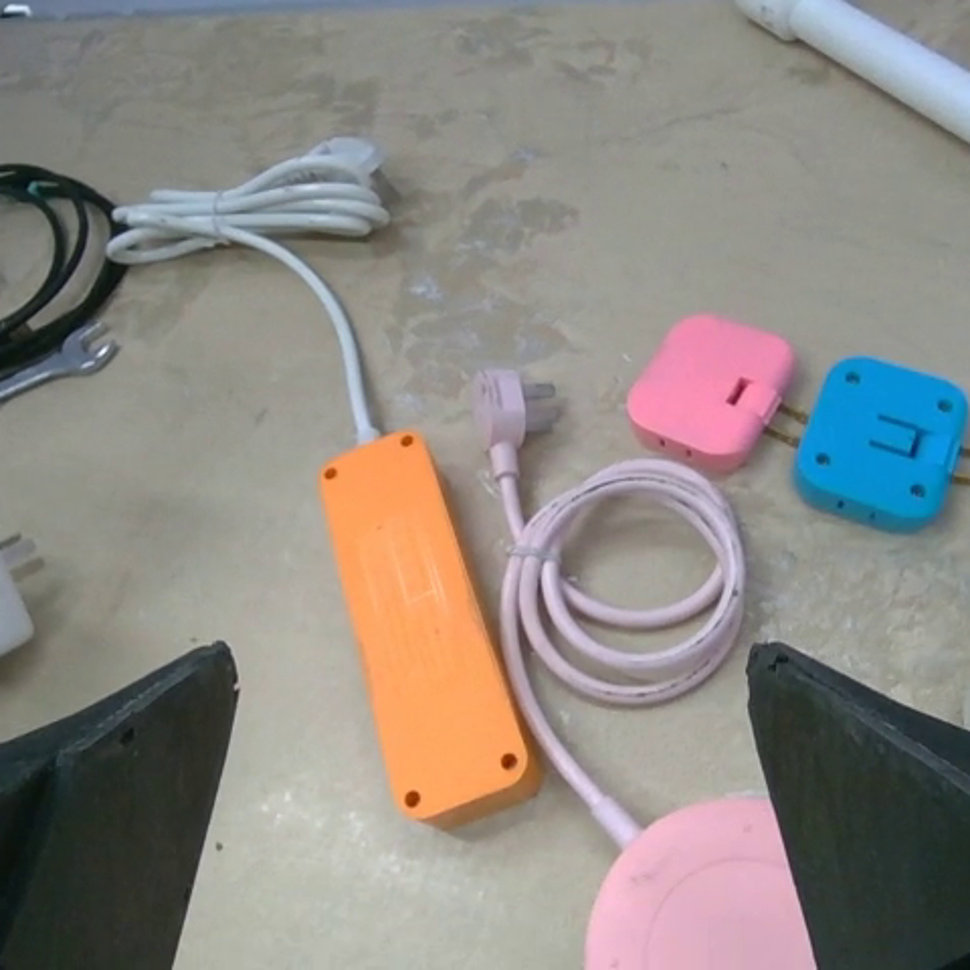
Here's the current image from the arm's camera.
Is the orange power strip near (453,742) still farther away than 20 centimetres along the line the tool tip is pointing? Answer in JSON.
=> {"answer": false}
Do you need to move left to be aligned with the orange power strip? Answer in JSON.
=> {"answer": true}
